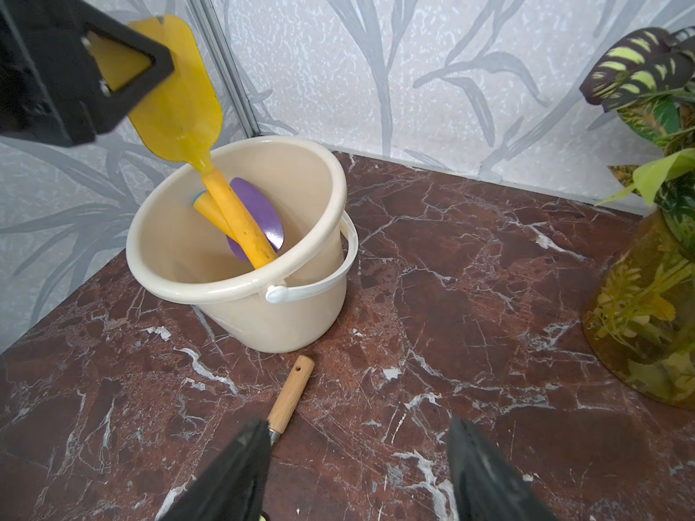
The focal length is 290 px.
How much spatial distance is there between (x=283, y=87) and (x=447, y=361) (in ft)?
2.073

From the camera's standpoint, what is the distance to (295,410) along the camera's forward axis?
34.4cm

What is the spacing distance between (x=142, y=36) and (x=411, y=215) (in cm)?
39.6

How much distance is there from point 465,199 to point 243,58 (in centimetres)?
56.7

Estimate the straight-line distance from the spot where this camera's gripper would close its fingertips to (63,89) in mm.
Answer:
195

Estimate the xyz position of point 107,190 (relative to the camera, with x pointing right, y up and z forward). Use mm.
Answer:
(-462, 126, 583)

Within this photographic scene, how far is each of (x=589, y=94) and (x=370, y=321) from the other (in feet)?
1.038

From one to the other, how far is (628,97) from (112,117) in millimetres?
392

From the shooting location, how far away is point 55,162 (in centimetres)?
51.0

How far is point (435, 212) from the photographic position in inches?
19.57

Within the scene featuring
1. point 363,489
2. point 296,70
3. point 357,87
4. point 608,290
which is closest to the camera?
point 363,489

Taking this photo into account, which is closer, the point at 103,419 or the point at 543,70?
the point at 103,419

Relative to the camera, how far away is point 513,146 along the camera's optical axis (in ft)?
1.635

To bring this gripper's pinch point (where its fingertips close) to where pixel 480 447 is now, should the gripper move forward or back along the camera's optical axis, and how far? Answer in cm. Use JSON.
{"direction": "back", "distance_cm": 2.0}

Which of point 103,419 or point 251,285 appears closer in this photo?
point 251,285

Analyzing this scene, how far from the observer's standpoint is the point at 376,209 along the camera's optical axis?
1.719ft

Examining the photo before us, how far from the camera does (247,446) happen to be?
7.7cm

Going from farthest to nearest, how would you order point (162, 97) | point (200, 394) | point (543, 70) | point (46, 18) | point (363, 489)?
point (543, 70), point (200, 394), point (363, 489), point (162, 97), point (46, 18)

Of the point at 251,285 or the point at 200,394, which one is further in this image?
the point at 200,394

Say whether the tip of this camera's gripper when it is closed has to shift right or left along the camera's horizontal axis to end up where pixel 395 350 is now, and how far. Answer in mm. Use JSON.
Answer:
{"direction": "right", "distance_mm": 57}

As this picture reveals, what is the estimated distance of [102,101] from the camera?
0.169 meters

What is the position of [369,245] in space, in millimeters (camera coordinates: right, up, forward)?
(37, 23, 478)

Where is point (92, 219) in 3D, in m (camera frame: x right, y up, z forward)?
(-0.484, 0.074, 0.574)

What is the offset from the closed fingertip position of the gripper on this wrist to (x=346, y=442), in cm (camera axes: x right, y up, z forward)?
(-0.4, -13.1, 22.0)

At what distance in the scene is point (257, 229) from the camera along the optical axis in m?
0.339

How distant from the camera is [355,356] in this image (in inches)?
14.60

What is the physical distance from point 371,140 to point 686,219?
0.523 m
